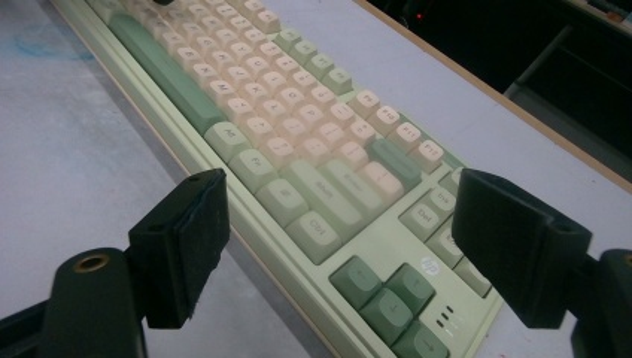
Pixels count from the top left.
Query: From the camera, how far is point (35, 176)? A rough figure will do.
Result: About 154 mm
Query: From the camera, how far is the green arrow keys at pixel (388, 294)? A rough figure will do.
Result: About 141 mm
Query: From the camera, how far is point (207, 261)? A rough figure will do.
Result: About 83 mm
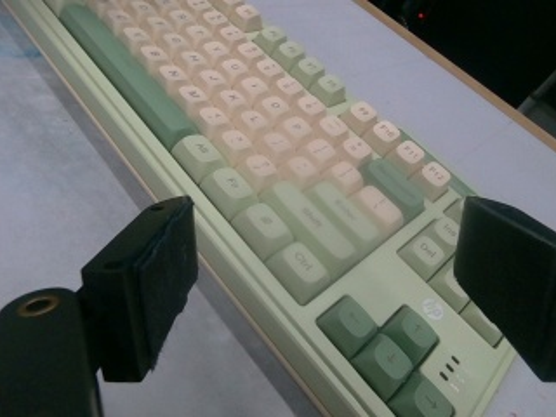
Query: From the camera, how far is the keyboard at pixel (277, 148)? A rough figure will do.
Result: About 189 mm
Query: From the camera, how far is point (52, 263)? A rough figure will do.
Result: About 151 mm
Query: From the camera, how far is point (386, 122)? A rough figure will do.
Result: About 221 mm
